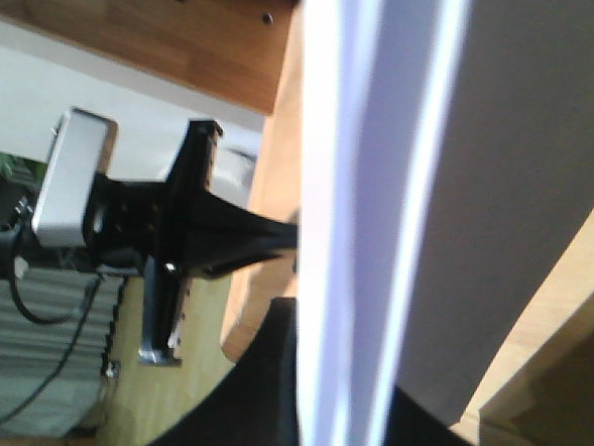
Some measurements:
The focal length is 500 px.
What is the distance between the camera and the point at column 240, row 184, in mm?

Somewhere near 760 mm.

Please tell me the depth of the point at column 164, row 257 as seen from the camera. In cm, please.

Roughly 30.2 cm from the viewpoint.

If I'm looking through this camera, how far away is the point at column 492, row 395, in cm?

Depth: 28.0 cm.

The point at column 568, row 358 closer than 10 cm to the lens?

nope

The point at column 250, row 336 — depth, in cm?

Depth: 52.9 cm.

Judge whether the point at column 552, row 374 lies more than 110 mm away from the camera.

yep

